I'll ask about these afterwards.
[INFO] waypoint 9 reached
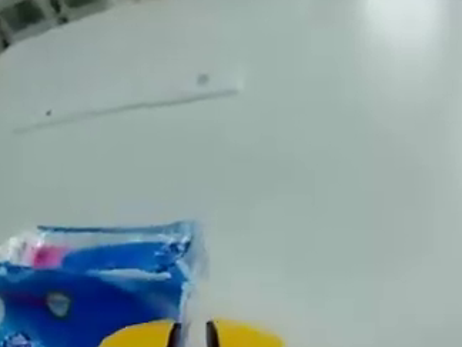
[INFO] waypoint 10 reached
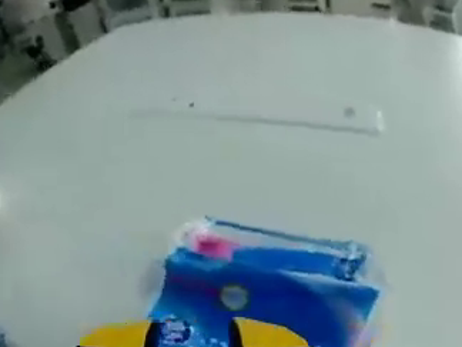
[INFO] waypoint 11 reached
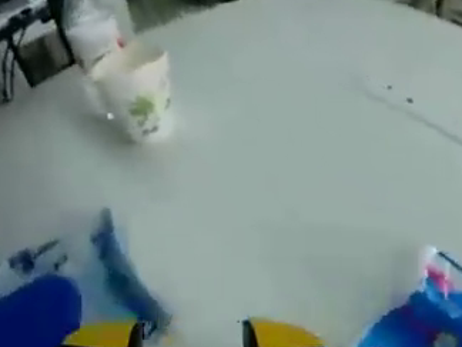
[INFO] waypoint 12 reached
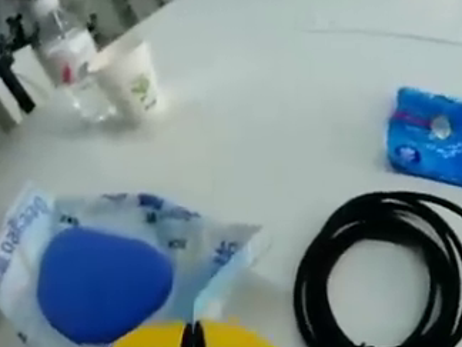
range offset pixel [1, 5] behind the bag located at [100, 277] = 277.5 centimetres
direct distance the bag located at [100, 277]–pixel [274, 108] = 21.0 centimetres
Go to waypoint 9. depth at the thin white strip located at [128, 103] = 31.9 centimetres
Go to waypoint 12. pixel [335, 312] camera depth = 14.3 centimetres
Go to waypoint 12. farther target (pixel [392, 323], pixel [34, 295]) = Pixel [34, 295]
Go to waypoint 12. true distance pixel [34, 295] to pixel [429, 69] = 42.8 centimetres
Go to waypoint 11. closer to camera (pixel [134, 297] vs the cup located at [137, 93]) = Pixel [134, 297]
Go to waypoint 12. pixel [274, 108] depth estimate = 28.2 centimetres
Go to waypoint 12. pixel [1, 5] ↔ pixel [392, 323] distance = 507.3 centimetres
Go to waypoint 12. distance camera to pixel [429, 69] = 27.1 centimetres
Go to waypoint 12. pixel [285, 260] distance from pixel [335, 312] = 4.4 centimetres
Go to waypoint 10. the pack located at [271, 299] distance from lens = 16.6 centimetres
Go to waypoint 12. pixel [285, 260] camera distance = 17.2 centimetres
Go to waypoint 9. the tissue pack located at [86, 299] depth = 13.3 centimetres
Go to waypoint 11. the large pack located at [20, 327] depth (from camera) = 14.2 centimetres
